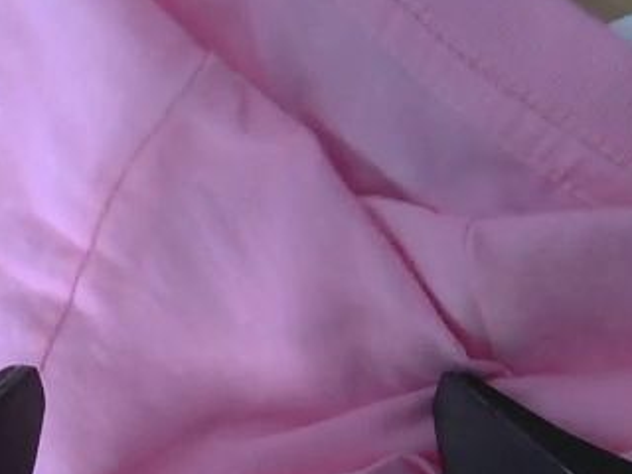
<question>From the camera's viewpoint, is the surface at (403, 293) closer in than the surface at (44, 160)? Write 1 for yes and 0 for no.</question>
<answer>1</answer>
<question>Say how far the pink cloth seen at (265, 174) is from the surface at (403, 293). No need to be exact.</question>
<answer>Close to 33 millimetres.</answer>
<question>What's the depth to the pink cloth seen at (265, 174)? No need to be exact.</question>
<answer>It's 144 millimetres away.</answer>
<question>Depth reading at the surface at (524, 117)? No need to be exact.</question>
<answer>Roughly 130 millimetres.</answer>
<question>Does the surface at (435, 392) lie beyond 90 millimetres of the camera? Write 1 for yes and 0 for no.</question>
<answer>1</answer>
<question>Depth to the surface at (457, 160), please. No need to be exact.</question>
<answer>Approximately 137 millimetres.</answer>
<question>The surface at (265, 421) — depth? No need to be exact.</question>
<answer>About 154 millimetres from the camera.</answer>
